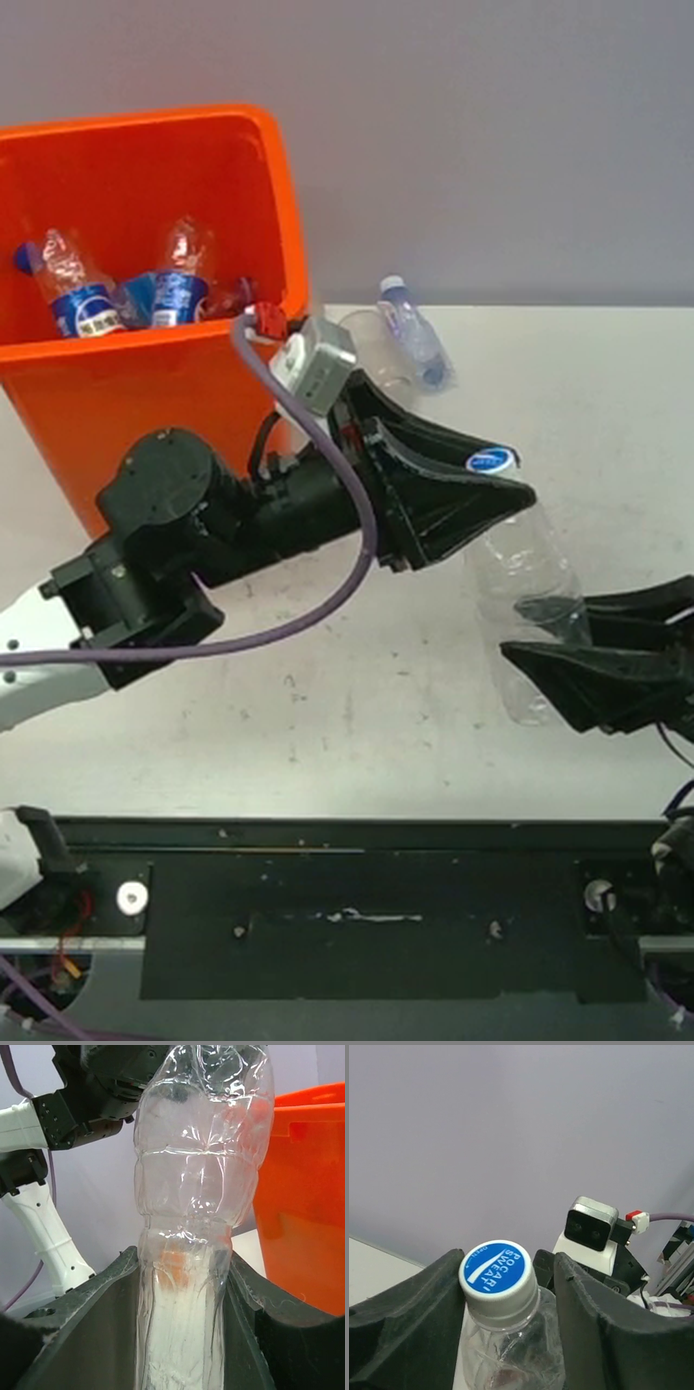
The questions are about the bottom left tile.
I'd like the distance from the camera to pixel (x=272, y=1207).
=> It's roughly 55.2 cm from the lens.
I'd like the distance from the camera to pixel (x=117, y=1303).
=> It's roughly 9.0 cm from the lens.
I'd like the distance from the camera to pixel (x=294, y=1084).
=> It's roughly 87.0 cm from the lens.
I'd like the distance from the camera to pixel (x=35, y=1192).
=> It's roughly 51.0 cm from the lens.
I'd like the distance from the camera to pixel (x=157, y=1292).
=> It's roughly 10.5 cm from the lens.
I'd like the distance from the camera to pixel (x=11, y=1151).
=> It's roughly 47.9 cm from the lens.
